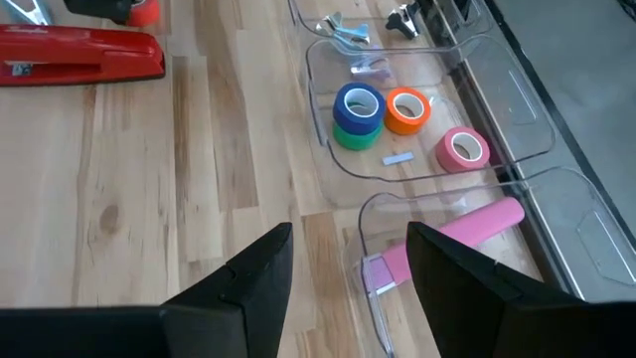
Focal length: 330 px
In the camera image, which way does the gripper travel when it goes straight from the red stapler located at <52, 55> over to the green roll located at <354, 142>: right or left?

right

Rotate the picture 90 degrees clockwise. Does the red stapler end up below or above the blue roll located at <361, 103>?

above

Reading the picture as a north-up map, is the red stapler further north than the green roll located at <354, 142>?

yes

